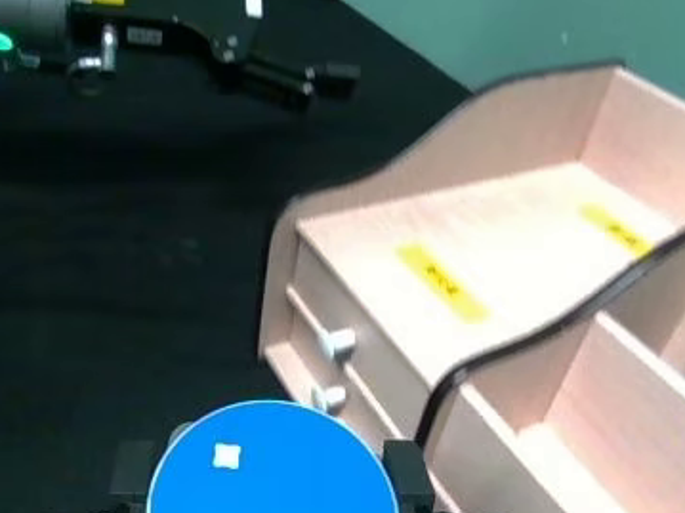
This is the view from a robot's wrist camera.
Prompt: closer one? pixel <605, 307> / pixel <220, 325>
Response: pixel <605, 307>

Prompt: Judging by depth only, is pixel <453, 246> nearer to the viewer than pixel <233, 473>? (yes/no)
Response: no

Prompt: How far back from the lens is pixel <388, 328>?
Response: 28.9 cm

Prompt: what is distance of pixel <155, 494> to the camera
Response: 13.8 cm

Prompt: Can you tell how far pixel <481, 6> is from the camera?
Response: 64.7 cm

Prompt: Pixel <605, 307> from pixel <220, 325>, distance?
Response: 19.3 cm

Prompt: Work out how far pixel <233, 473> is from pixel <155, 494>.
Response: 1.5 cm

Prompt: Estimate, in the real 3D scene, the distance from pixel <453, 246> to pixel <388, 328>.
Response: 6.4 cm

